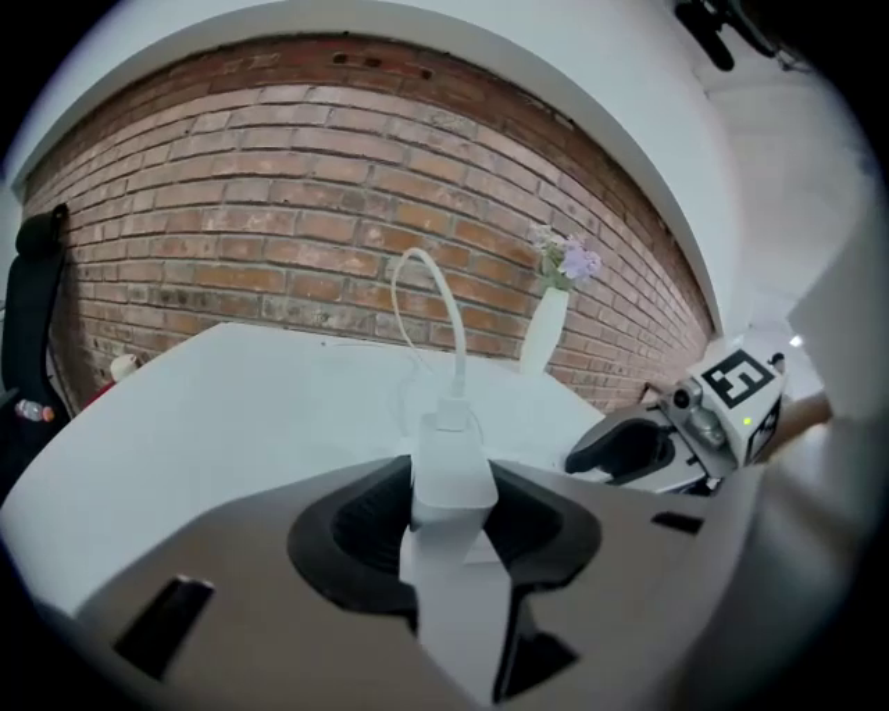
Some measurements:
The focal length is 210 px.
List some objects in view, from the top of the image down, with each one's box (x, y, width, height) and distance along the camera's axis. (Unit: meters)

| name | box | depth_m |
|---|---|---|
| purple flower | [558, 237, 43, 44] | 0.352 |
| white flower vase | [520, 287, 50, 87] | 0.452 |

